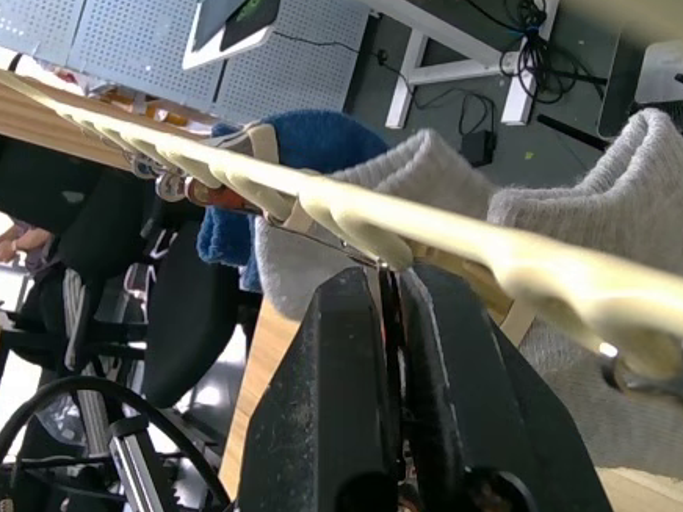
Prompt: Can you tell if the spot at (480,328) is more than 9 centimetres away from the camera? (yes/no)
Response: no

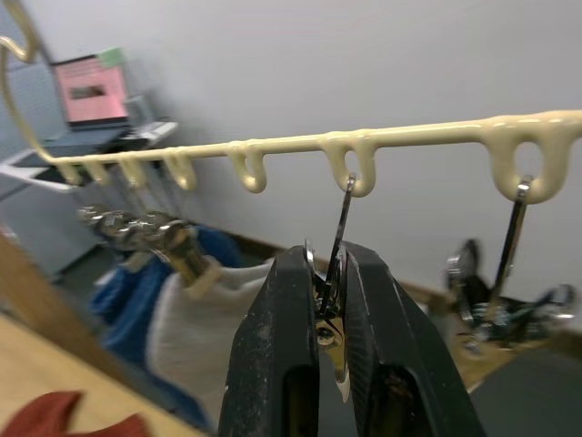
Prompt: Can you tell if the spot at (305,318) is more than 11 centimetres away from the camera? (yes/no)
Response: no

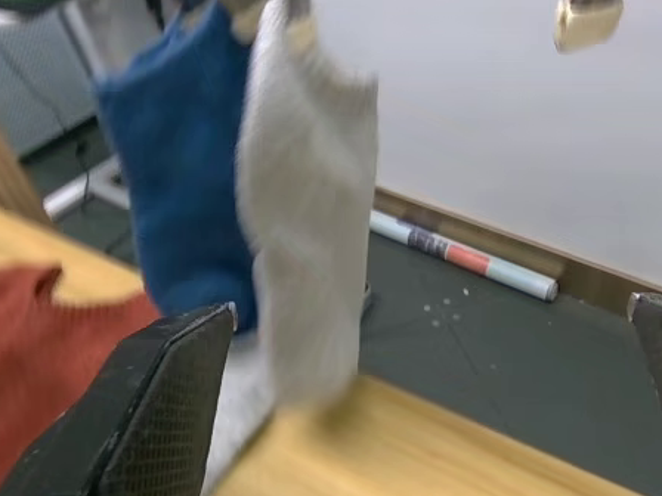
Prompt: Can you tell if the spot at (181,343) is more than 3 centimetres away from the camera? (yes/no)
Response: yes

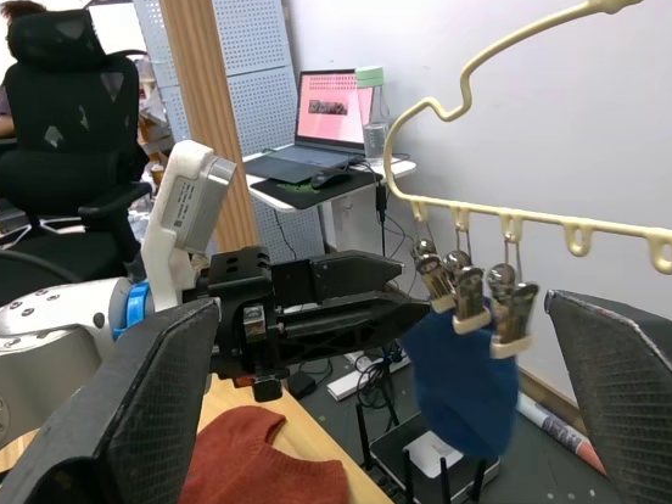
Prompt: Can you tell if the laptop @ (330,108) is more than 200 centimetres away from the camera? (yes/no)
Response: no

